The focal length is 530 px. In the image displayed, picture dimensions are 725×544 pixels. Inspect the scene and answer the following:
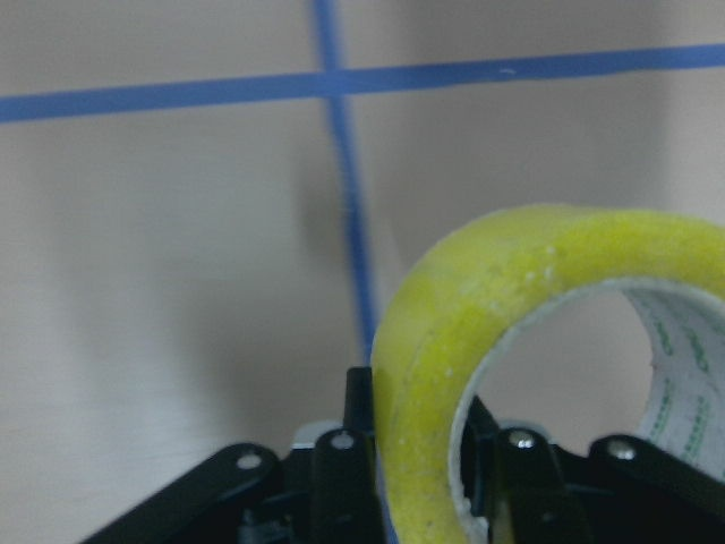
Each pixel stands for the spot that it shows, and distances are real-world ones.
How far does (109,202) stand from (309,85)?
0.096 meters

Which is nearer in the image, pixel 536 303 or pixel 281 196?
pixel 536 303

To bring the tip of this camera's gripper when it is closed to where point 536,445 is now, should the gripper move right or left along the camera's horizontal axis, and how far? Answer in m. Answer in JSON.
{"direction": "right", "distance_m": 0.022}

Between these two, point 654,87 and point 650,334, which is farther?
point 654,87

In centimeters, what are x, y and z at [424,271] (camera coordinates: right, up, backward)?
(1.4, 0.0, -14.3)

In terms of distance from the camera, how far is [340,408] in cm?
25.2

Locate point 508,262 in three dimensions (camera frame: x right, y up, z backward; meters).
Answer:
(0.029, 0.002, -0.111)

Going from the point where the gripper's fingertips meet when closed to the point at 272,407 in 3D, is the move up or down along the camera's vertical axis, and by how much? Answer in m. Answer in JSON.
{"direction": "down", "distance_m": 0.026}

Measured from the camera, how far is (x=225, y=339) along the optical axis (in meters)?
0.238

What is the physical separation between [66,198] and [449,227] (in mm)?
162

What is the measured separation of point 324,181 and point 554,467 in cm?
15.7

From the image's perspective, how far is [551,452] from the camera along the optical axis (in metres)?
0.107

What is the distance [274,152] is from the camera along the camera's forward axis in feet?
0.729

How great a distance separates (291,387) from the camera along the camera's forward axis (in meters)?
0.246

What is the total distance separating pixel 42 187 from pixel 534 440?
20.9 cm

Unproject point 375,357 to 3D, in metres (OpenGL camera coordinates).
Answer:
(0.001, -0.025, -0.153)

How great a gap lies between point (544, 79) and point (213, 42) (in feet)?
0.456

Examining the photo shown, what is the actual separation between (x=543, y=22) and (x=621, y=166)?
7.3cm

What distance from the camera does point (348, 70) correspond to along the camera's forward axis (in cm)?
21.8

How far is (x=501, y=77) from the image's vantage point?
0.227m

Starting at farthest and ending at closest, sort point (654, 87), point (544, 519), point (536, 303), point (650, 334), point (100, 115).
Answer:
point (654, 87) > point (100, 115) > point (650, 334) > point (536, 303) > point (544, 519)

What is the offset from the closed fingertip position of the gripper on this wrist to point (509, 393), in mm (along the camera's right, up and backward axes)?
(56, -22, -101)

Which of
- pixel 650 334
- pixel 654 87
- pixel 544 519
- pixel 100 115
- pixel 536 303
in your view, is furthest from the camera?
pixel 654 87

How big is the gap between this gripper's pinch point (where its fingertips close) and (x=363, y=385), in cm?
2.5

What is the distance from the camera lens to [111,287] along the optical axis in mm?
226

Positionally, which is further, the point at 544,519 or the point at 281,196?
the point at 281,196

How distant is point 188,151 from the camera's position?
0.218 meters
